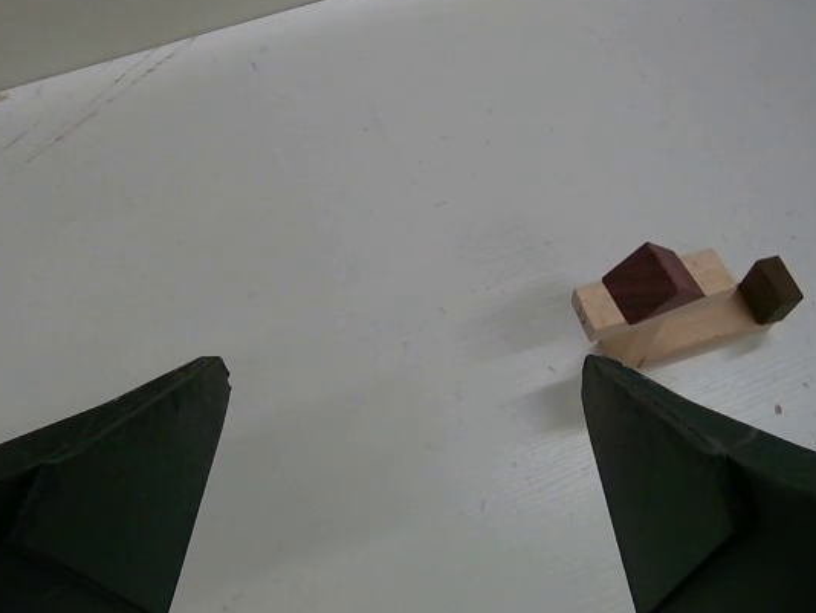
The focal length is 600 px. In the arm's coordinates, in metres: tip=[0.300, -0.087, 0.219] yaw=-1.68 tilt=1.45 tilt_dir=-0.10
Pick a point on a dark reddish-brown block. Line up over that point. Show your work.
Dark reddish-brown block: pixel (651, 283)
Where the gripper would land: (445, 533)
Offset right in the picture ≈ 0.105 m
Offset up in the picture ≈ 0.091 m
Picture right, in the arm's axes = (cos(yaw), sin(yaw)) = (cos(-1.68), sin(-1.68)) = (-0.109, -0.994)
Picture up, in the arm's axes = (-sin(yaw), cos(yaw)) = (0.994, -0.109)
Move = offset right × picture right + offset up × picture up = 0.105 × (-0.109, -0.994) + 0.091 × (0.994, -0.109) = (0.079, -0.114) m
Target = tip + move = (0.300, -0.087) + (0.079, -0.114) = (0.379, -0.201) m
Length of the move = √(0.079² + (-0.114)²) = 0.139 m
Lined up before the move (within 0.02 m)? 0.139 ≥ 0.02, so no
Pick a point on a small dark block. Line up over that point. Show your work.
Small dark block: pixel (770, 291)
Where the gripper would land: (445, 533)
Offset right in the picture ≈ 0.191 m
Offset up in the picture ≈ 0.120 m
Picture right, in the arm's axes = (cos(yaw), sin(yaw)) = (cos(-1.68), sin(-1.68)) = (-0.109, -0.994)
Picture up, in the arm's axes = (-sin(yaw), cos(yaw)) = (0.994, -0.109)
Move = offset right × picture right + offset up × picture up = 0.191 × (-0.109, -0.994) + 0.120 × (0.994, -0.109) = (0.098, -0.203) m
Target = tip + move = (0.300, -0.087) + (0.098, -0.203) = (0.398, -0.290) m
Length of the move = √(0.098² + (-0.203)²) = 0.225 m
Lined up before the move (within 0.02 m)? 0.225 ≥ 0.02, so no
